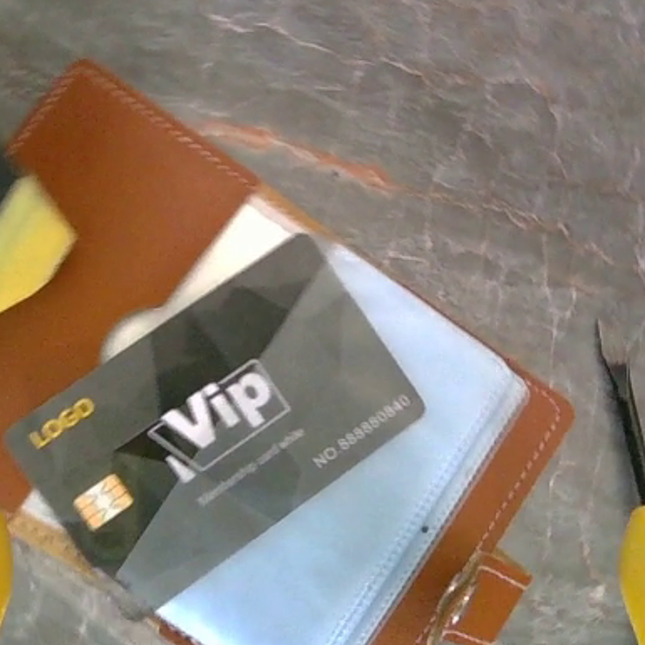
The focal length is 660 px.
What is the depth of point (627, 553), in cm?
9.2
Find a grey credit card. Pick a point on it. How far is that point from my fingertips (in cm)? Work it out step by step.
Where the fingertips would meet: pixel (317, 539), depth ≈ 9.3 cm
Grey credit card: pixel (235, 411), depth ≈ 16.2 cm
Ahead = object depth - fingertip depth = 16.2 - 9.3 = 6.9 cm
Right of the fingertips ≈ -2.0 cm
Down from the fingertips ≈ -0.6 cm
Distance = √(ahead² + right² + down²) = √(6.9² + (-2.0)² + (-0.6)²) = 7.2 cm
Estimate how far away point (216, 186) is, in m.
0.17
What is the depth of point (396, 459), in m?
0.17
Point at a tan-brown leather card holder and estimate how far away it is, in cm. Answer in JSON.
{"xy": [146, 193], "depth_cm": 16.9}
